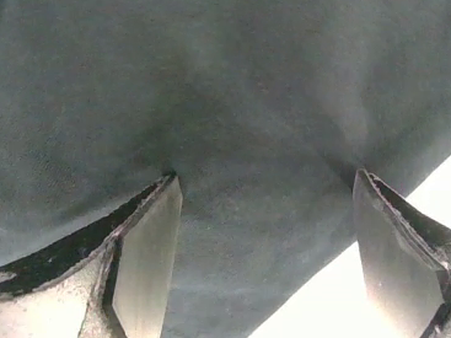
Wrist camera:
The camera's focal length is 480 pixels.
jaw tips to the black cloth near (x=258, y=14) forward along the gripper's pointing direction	0.7 inches
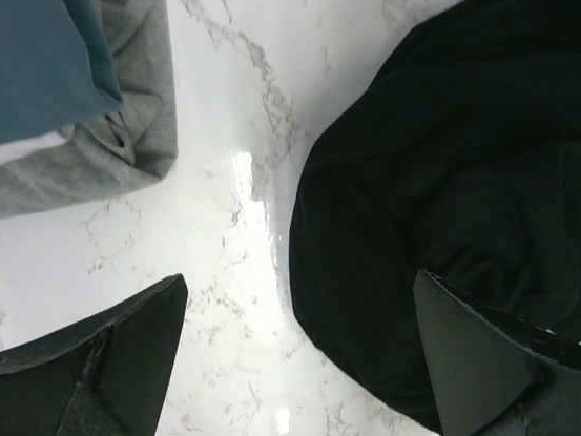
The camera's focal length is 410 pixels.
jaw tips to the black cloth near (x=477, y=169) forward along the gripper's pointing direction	4.7 inches
